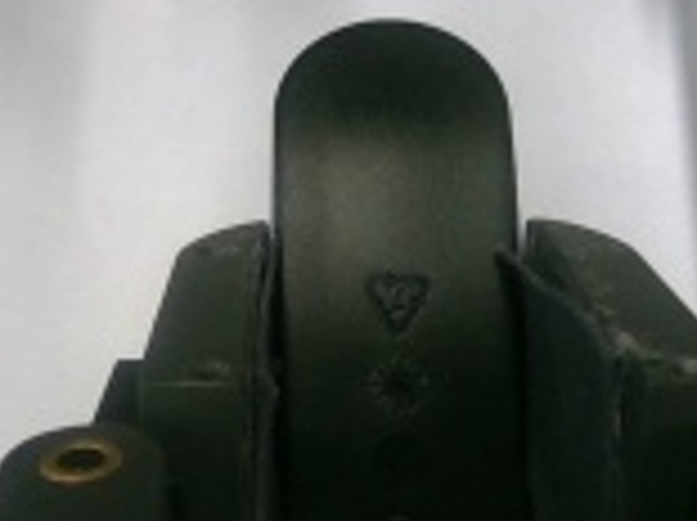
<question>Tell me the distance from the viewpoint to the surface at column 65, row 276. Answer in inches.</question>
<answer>Roughly 8.5 inches.</answer>
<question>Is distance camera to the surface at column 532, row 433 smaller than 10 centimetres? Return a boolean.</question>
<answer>True</answer>
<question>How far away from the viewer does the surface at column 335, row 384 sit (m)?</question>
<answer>0.086 metres or so.</answer>
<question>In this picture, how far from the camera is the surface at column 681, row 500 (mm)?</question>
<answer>Estimated at 71 millimetres.</answer>
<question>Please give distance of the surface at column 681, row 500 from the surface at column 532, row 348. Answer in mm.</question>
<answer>21 millimetres or so.</answer>
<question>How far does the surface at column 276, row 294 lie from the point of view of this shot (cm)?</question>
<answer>Somewhere near 9.2 centimetres.</answer>
